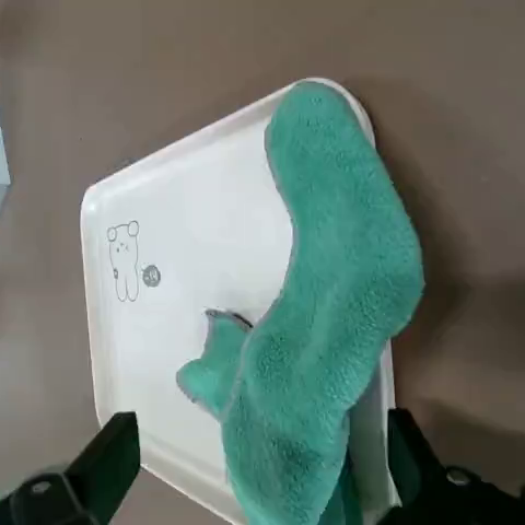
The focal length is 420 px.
> Can you confirm the green cloth @ 321,305 lies to the right of the end effector? Answer yes or no.
Yes.
> Would moving the gripper 20 mm in its pointing direction leave it still before the green cloth @ 321,305? Answer yes or no.
No.
> vertical offset, wrist-cam image, gripper line to the green cloth @ 321,305
In the eye-in-hand camera, the up/down gap between the gripper's aim and the green cloth @ 321,305 is 39 mm up.
